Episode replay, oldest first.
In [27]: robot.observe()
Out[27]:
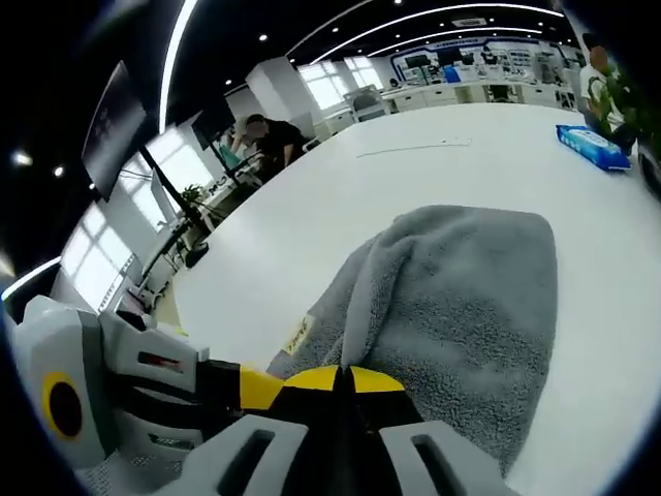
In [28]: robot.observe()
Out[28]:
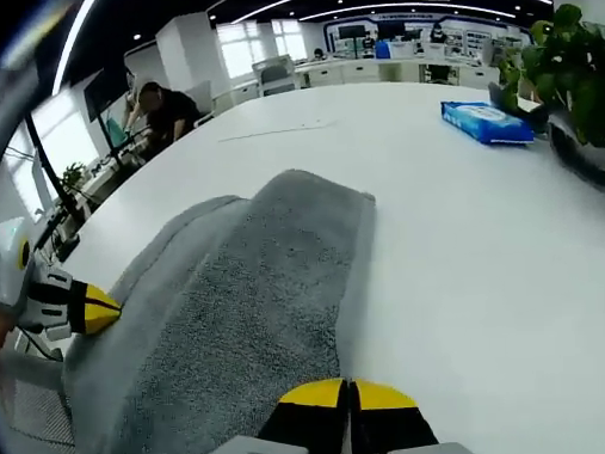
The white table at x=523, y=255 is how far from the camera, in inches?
About 5.6 inches

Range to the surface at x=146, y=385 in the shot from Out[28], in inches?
About 4.6 inches

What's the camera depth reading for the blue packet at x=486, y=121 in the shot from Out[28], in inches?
About 11.4 inches

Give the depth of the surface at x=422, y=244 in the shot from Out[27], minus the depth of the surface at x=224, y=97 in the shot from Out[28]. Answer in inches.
-113.4 inches

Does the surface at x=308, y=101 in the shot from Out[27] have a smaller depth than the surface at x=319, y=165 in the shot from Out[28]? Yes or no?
No

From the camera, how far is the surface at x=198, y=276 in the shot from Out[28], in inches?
About 6.5 inches

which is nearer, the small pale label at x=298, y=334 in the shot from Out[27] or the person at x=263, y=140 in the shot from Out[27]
The small pale label

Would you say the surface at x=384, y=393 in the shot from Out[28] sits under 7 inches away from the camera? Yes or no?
Yes

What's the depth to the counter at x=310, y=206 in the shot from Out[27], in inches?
About 16.2 inches

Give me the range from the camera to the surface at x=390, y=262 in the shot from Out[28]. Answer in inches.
About 7.0 inches

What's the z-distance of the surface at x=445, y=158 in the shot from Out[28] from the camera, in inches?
About 11.1 inches

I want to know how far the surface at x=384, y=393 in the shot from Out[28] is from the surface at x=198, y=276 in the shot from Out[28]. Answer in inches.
About 5.5 inches

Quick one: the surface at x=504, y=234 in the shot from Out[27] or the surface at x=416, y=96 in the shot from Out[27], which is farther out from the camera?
The surface at x=416, y=96 in the shot from Out[27]

